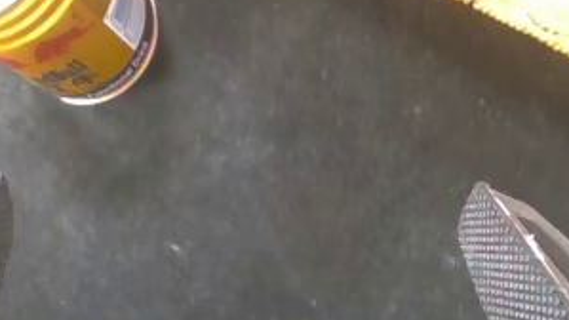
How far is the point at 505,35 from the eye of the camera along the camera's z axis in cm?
25.0

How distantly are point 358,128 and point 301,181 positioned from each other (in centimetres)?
3.0

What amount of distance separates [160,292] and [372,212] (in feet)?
0.302

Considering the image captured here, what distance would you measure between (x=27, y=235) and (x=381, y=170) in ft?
0.513

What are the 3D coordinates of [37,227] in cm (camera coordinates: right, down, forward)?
(-11.1, 3.0, 26.5)

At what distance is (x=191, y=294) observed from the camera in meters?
0.251

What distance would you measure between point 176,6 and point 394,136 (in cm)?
10.9

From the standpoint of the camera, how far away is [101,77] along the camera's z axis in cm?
24.8

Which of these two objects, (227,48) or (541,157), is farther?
(227,48)

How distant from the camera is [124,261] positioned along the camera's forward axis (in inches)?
10.12

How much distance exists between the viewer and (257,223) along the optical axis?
25.2 cm

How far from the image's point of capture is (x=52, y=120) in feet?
0.896

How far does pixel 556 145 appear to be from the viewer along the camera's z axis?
24.1cm

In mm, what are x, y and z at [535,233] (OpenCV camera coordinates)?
(45, 14, 118)

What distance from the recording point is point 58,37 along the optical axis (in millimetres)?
210

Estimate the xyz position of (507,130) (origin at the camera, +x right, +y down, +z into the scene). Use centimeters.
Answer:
(8.0, -1.0, 24.4)

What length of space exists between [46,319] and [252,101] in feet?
0.429

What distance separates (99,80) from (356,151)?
0.351ft

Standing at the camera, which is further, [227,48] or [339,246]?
[227,48]

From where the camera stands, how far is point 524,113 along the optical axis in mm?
245
